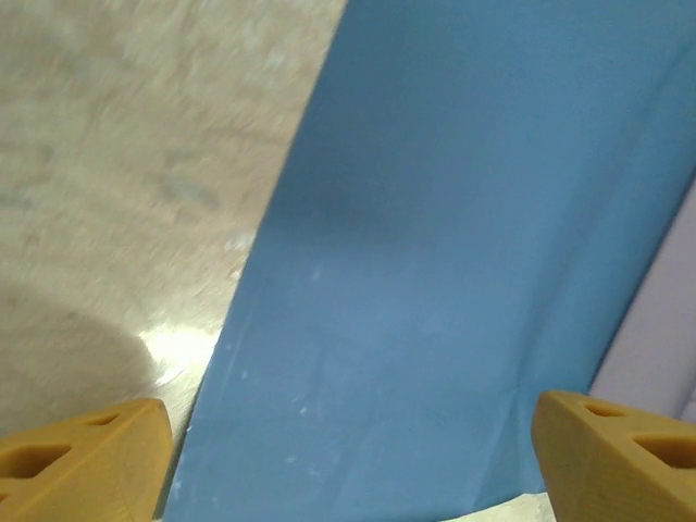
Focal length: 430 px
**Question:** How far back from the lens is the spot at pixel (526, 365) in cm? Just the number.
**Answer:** 18.6

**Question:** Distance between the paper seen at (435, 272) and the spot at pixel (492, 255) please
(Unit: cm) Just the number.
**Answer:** 2.6

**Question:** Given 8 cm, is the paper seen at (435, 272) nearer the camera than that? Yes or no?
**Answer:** no

